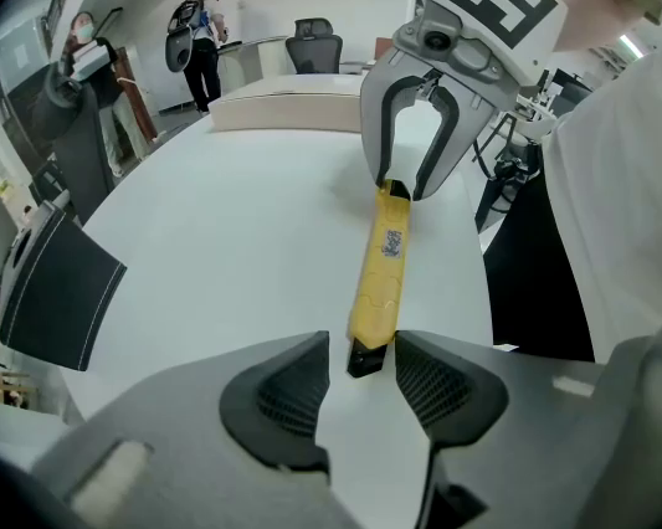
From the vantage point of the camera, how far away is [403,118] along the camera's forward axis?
0.932 feet

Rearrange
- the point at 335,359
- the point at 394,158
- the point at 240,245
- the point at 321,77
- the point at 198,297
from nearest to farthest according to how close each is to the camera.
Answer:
the point at 335,359, the point at 198,297, the point at 240,245, the point at 394,158, the point at 321,77

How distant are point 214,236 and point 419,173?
0.637 ft

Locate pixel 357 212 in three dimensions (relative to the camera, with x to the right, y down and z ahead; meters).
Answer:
(0.024, -0.048, 0.169)

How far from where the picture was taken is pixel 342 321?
124 mm

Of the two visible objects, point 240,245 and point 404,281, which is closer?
point 404,281

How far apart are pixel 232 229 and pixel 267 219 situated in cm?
3.5

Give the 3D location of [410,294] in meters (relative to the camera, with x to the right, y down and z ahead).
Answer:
(0.056, 0.023, 0.125)

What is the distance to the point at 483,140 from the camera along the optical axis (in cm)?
149.5

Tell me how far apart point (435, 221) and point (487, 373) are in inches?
5.51

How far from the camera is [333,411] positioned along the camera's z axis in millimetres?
99

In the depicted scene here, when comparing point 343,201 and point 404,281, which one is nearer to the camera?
point 404,281

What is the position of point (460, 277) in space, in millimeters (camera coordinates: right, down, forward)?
(101, 13, 127)

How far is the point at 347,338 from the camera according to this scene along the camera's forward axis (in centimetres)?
11.8

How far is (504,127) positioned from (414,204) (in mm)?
2025

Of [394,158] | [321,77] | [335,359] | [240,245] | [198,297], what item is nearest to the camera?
[335,359]

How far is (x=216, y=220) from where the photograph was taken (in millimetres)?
175

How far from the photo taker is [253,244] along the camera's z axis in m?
0.158

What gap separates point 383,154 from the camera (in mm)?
129

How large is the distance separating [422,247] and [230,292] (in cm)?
15.7

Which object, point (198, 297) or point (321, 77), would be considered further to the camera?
point (321, 77)

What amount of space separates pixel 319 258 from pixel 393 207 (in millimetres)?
73

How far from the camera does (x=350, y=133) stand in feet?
0.824
